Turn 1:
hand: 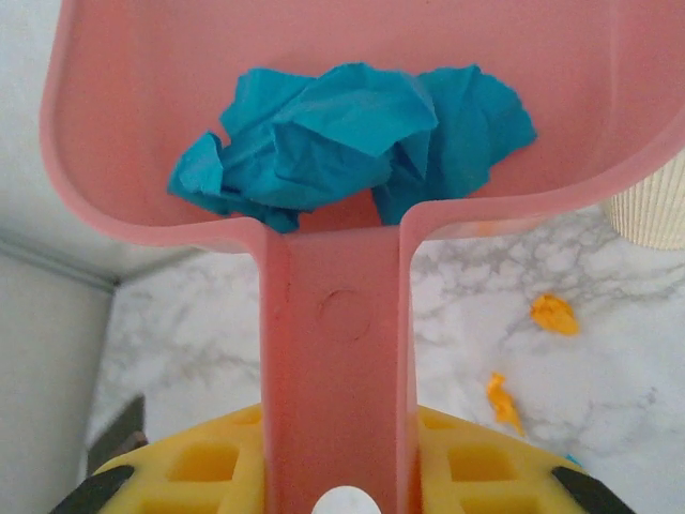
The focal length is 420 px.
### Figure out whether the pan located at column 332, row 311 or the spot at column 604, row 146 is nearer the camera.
The pan located at column 332, row 311, I think.

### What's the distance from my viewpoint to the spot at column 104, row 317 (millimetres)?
About 878 mm from the camera.

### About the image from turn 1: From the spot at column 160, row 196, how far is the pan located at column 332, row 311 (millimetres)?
68 mm or so.

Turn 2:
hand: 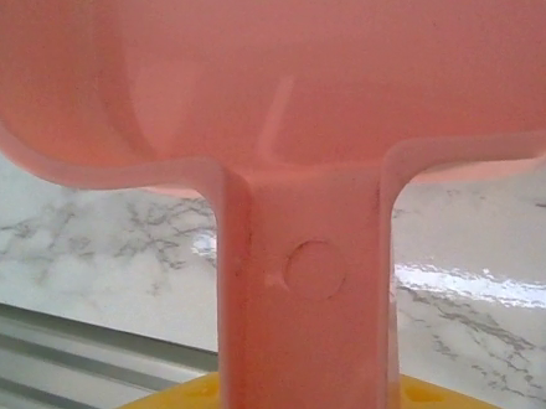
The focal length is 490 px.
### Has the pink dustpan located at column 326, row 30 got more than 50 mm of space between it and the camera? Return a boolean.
True

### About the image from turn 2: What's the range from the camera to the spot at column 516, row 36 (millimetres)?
94 mm from the camera.

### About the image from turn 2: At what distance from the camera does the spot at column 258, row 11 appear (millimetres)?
About 107 mm from the camera.

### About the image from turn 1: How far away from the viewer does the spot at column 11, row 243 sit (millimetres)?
Somewhere near 743 mm.

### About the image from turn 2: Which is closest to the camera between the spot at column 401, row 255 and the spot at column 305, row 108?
Going with the spot at column 305, row 108.

